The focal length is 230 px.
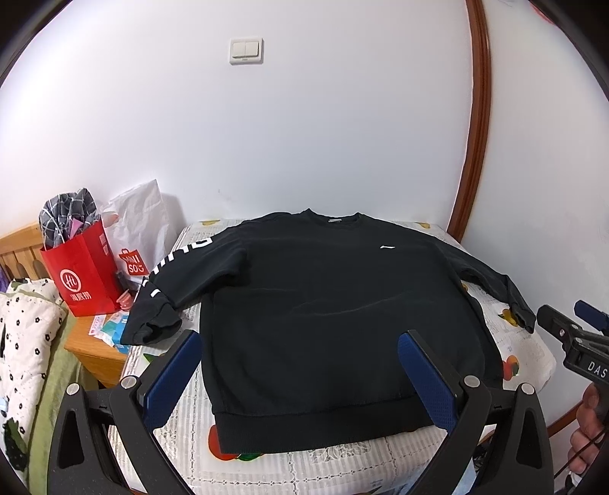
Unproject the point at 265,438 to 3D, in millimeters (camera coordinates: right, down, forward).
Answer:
(-40, 204, 214)

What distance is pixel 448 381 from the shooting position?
63 mm

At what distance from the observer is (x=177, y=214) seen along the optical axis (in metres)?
0.660

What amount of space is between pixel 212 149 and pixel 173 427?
0.649m

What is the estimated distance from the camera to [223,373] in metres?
0.284

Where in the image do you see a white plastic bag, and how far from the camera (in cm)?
(141, 236), 54.2 cm

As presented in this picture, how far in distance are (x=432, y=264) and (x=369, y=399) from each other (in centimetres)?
40.7

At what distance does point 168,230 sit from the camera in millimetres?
614

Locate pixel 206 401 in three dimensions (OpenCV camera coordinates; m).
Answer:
(-0.125, 0.187, 0.256)

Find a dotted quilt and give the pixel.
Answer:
(23, 343)

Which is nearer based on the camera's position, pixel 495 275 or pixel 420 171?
pixel 495 275

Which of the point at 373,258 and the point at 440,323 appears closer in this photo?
the point at 440,323

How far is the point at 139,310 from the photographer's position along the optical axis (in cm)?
36.7

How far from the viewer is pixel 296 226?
0.632 m

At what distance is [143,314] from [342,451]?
39.4 cm

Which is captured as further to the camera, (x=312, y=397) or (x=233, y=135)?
(x=233, y=135)

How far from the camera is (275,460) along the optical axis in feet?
0.663

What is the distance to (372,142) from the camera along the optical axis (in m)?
0.619

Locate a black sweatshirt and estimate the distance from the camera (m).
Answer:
(327, 305), 0.406 m

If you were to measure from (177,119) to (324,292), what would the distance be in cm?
60.4

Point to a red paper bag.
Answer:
(82,270)

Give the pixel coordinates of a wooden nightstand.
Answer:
(95, 350)

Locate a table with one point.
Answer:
(343, 465)
